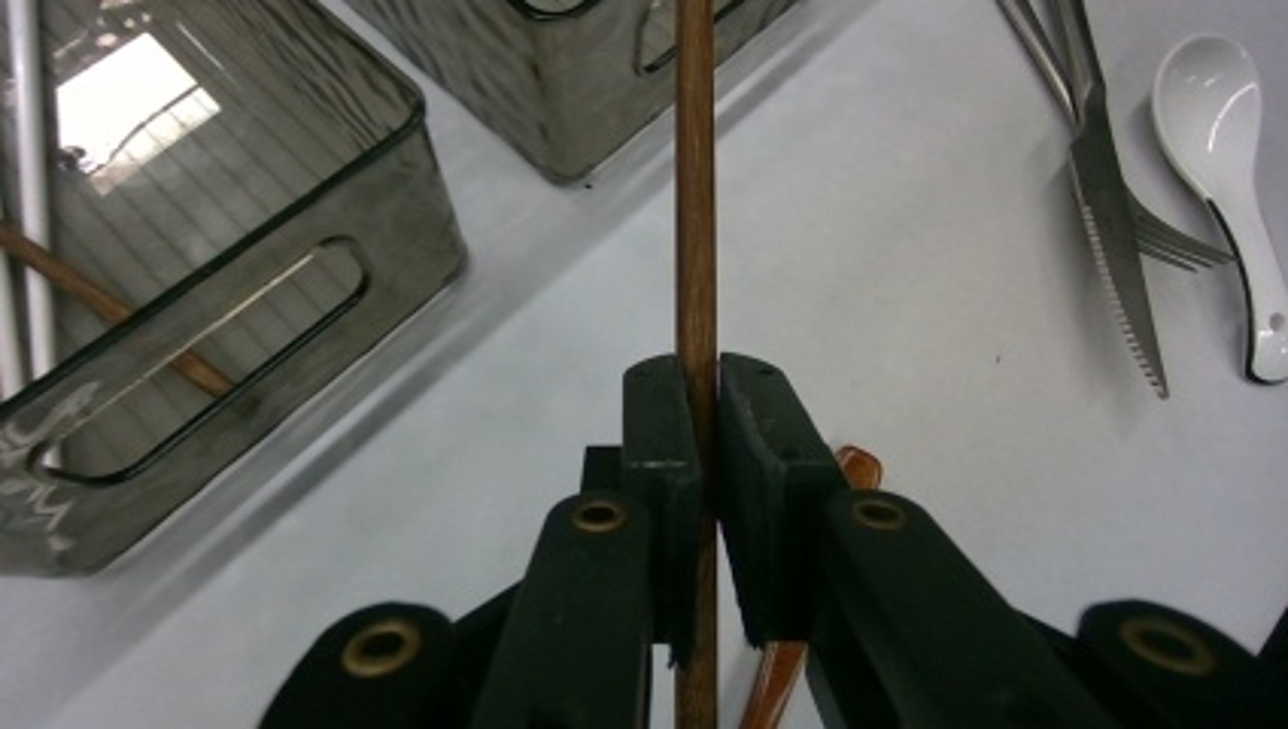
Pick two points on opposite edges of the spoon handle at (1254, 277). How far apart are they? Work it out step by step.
Physical size ≈ 6.9 cm
Edge pixels: (1236, 194), (1277, 381)
Apparent size = √((1277 − 1236)² + (381 − 194)²) = 191 px
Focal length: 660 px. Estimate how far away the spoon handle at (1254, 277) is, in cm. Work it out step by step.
Distance = focal length × physical size / apparent size = 660 × 6.9 / 191 = 23.8 cm
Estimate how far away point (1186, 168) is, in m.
0.25
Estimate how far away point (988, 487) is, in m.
0.21
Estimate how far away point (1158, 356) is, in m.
0.21
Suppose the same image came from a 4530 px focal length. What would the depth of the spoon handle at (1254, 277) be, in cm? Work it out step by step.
Distance = focal length × physical size / apparent size = 4530 × 6.9 / 191 = 163.6 cm
